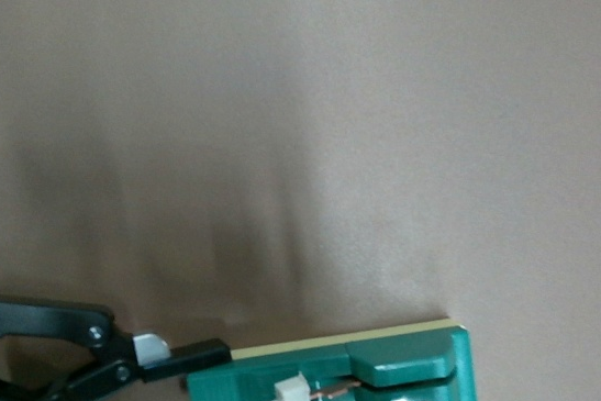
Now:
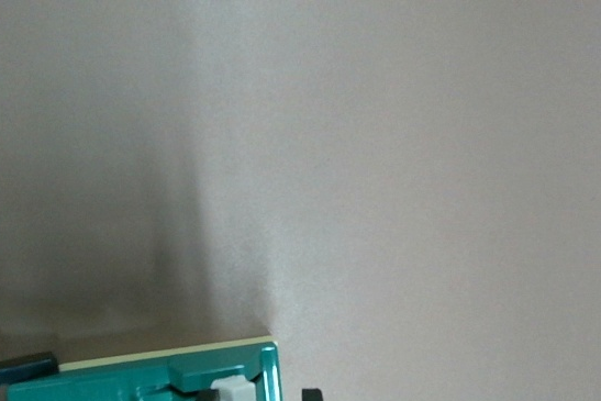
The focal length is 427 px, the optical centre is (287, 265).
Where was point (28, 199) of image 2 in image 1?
[187, 180]
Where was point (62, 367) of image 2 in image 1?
[234, 354]
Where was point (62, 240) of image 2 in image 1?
[222, 221]
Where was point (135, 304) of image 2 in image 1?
[300, 287]
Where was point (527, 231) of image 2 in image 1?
out of view
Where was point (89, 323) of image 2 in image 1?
[254, 308]
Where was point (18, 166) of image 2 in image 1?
[176, 146]
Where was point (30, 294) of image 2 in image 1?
[195, 280]
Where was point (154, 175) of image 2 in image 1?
[313, 143]
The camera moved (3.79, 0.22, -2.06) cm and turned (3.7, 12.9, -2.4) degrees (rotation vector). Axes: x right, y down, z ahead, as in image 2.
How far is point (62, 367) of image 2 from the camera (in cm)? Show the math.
Same point in image 1: (234, 354)
Lens distortion: small
With the camera's turn undone = (234, 354) rotated by (-3.7, -12.9, 2.4) degrees = (125, 385)
Shift in x = 125 − 62 = 63 px
Pixels from centre = 125 − 287 = -162 px
Depth = (focal length × move right − pixels from centre × move ahead) / shift = (427 × 3.79 − (-162) × (-2.06)) / 63 = (1618.33 − 333.72) / 63 = 1284.61 / 63 = 20.4 cm
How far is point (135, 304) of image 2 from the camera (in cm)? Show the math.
Same point in image 1: (300, 287)
Lens distortion: small
With the camera's turn undone = (300, 287) rotated by (-3.7, -12.9, 2.4) degrees = (201, 314)
Shift in x = 201 − 135 = 66 px
Pixels from centre = 201 − 287 = -86 px
Depth = (focal length × move right − pixels from centre × move ahead) / shift = (427 × 3.79 − (-86) × (-2.06)) / 66 = (1618.33 − 177.16) / 66 = 1441.17 / 66 = 21.8 cm
